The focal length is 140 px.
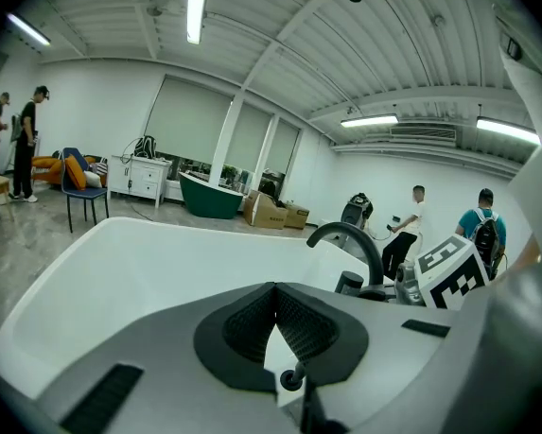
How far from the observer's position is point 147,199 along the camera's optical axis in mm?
2189

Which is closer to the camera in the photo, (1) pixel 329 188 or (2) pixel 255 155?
(2) pixel 255 155

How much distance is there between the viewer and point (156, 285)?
57.5cm

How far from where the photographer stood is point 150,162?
1761 mm

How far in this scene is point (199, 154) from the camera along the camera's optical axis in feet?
8.612

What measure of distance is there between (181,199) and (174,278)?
247.9cm

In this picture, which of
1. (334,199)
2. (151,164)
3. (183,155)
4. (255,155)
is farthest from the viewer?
(334,199)

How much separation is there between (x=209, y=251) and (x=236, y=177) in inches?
106.37

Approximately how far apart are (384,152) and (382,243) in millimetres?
2132

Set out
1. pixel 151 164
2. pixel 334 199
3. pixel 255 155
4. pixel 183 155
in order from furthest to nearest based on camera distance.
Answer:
1. pixel 334 199
2. pixel 255 155
3. pixel 183 155
4. pixel 151 164

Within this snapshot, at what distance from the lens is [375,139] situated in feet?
8.573

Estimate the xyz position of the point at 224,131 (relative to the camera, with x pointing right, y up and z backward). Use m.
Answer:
(-0.957, 1.749, -2.595)

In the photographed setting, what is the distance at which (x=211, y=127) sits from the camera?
99.23 inches

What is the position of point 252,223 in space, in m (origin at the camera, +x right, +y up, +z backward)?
(-0.361, -0.127, -2.698)

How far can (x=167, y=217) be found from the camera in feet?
6.216

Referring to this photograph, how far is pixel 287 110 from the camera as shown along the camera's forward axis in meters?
2.716

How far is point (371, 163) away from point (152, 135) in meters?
4.938

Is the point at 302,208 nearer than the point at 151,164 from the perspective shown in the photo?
No

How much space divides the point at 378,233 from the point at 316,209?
6.210 feet

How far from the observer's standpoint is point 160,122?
2.029 m

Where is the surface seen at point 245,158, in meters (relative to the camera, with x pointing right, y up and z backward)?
(-0.575, 1.317, -3.033)

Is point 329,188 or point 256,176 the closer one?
point 256,176

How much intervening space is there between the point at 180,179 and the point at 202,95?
1820 millimetres
